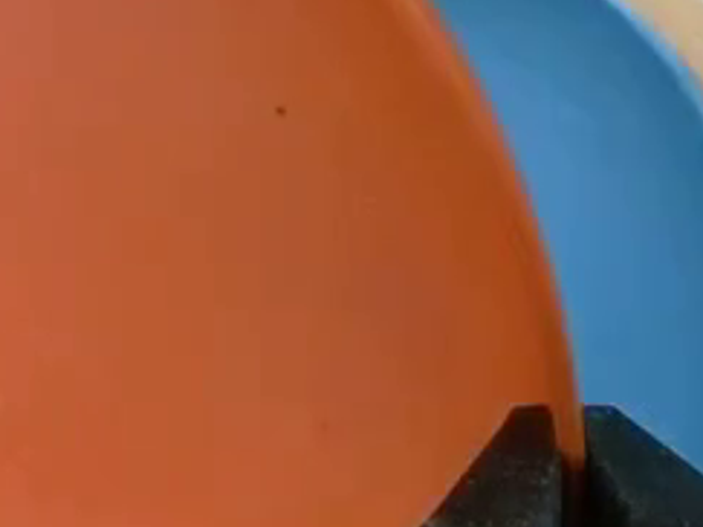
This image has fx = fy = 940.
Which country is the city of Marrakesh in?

Morocco

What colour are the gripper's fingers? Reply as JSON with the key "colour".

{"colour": "black"}

I want to know how far the surface at (209, 337) is from the camera. Report lengths in centimeters. Leave out the unit.

14.0

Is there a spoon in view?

No, there is no spoon in view.

Tell me which of the surface at (574, 233) and the surface at (218, 18) is more distant from the lens.

surface at (574, 233)

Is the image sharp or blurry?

Somewhat blurry

Looking at this photo, is the bright blue plate at (652, 250) or the surface at (177, 467) farther from where the picture was taken?

bright blue plate at (652, 250)

